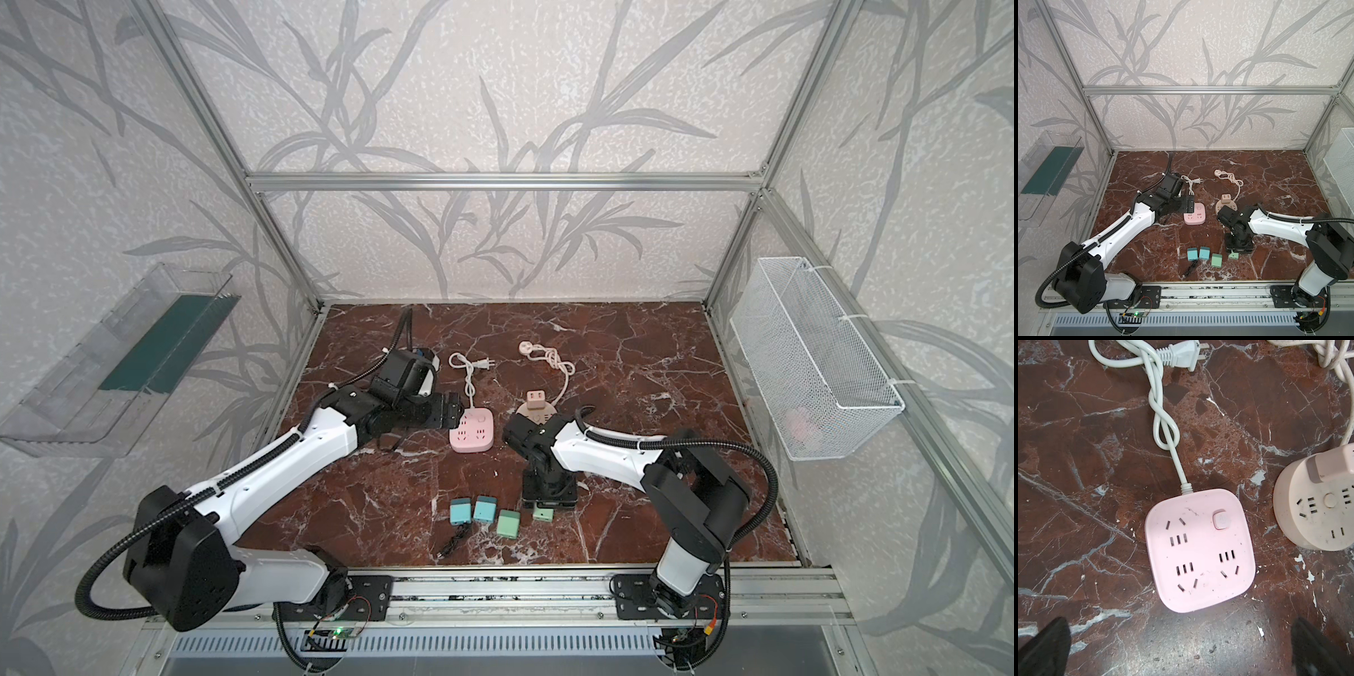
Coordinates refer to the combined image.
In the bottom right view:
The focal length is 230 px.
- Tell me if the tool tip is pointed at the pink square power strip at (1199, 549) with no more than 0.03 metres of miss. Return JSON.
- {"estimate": false}
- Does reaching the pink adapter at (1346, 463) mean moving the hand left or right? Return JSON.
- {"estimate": "right"}
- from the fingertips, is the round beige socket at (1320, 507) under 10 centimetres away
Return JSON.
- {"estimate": false}
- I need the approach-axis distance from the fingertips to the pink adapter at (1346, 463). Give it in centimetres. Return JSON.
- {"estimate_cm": 13.2}
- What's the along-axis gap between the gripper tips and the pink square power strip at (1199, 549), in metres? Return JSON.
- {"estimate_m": 0.109}
